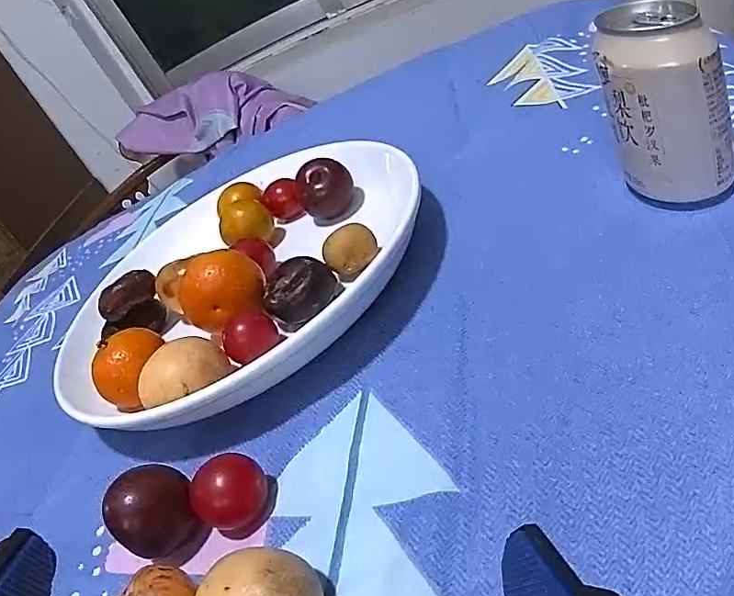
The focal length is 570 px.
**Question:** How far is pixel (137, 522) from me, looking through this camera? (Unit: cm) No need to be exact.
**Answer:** Roughly 20 centimeters.

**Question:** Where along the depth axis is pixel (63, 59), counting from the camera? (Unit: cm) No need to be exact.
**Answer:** Roughly 127 centimeters.

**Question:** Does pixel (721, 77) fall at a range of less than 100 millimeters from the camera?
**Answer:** No.

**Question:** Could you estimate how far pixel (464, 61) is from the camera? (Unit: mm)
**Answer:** Roughly 522 millimeters.

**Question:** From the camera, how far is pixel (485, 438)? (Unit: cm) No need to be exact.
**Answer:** Roughly 20 centimeters.

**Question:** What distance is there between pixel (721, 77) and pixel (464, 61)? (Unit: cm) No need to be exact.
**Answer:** Roughly 34 centimeters.

